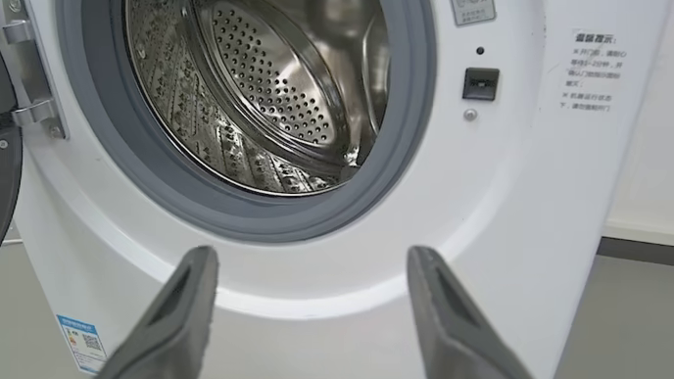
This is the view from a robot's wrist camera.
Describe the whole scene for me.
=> A white front-loading washing machine fills most of the view, with its round door swung open to the left and a shiny perforated metal drum visible inside a grey rubber seal. Two dark gripper fingers reach in from the bottom edge. There's printed text on the upper right of the front panel, a blue and white label at the lower left, and a pale wall and grey floor behind.
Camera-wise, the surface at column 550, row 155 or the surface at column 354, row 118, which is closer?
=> The surface at column 550, row 155
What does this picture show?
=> A gripper's view of the front of a white washing machine with its door open and the metal drum showing.
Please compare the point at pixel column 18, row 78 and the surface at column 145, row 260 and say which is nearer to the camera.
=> The point at pixel column 18, row 78
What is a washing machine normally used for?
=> It's used for washing clothes and other laundry.
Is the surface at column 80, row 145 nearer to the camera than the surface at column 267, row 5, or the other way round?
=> The surface at column 80, row 145
